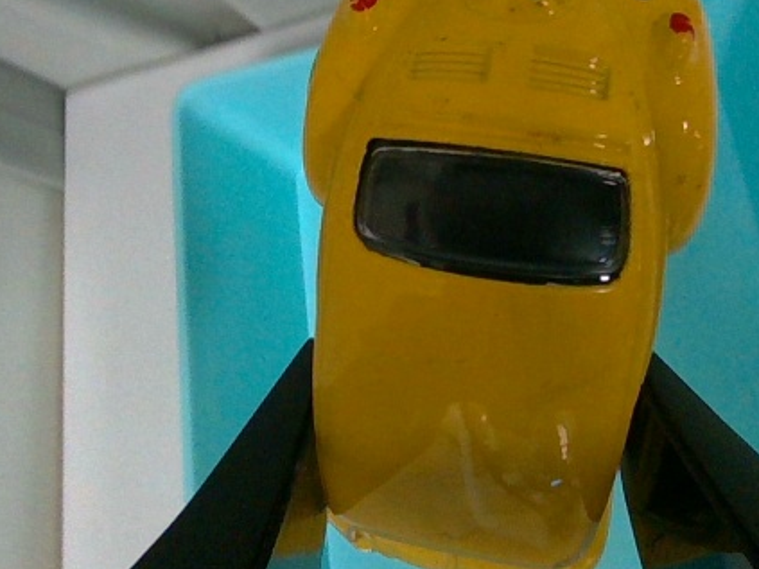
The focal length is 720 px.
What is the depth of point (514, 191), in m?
0.07
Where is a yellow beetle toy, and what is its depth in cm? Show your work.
Pixel: (492, 291)
Endpoints: (320, 256), (666, 256)
Span in pixels = 666 - 320 = 346 px
Actual span ~ 3.6 cm
Depth = focal length * actual span / span in pixels = 720 * 3.6 / 346 = 7.5 cm
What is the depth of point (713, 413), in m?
0.07
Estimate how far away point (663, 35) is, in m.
0.08
